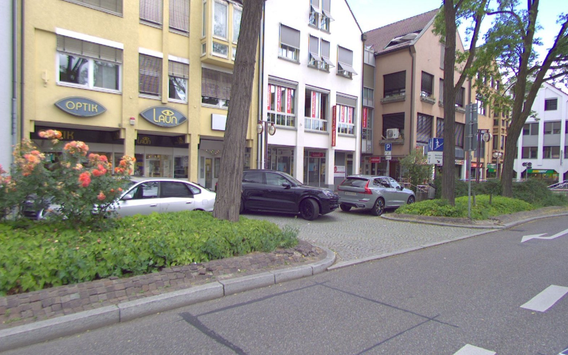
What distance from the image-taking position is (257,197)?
13.1m

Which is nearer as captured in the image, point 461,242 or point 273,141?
point 461,242

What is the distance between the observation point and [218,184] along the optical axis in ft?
23.2

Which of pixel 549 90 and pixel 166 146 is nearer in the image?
pixel 166 146

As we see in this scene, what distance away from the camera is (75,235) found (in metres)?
4.83

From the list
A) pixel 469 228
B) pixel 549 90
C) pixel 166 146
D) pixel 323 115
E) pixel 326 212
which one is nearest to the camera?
pixel 469 228

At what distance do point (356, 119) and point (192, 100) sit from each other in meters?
13.7

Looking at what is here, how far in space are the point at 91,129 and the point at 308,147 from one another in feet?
47.6

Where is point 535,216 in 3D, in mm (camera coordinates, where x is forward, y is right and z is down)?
(13630, 9611, 1414)

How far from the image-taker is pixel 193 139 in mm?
18486

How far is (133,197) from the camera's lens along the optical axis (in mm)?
10166

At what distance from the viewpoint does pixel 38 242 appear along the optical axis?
4555mm

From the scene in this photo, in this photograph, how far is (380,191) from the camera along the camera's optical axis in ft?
49.2

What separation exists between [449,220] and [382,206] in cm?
352

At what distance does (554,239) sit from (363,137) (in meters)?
23.0

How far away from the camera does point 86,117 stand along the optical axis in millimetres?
15281

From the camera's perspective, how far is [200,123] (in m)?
18.7

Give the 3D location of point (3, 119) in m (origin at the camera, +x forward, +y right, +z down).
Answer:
(13.38, -10.51, -2.11)

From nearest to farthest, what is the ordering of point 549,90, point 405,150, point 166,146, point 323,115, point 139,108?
1. point 139,108
2. point 166,146
3. point 323,115
4. point 405,150
5. point 549,90

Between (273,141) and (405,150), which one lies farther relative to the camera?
(405,150)

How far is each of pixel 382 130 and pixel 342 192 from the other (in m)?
16.5

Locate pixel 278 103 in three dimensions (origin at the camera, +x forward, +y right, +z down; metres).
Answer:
(22.39, -0.37, -4.47)

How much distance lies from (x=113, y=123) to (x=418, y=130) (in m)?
22.1
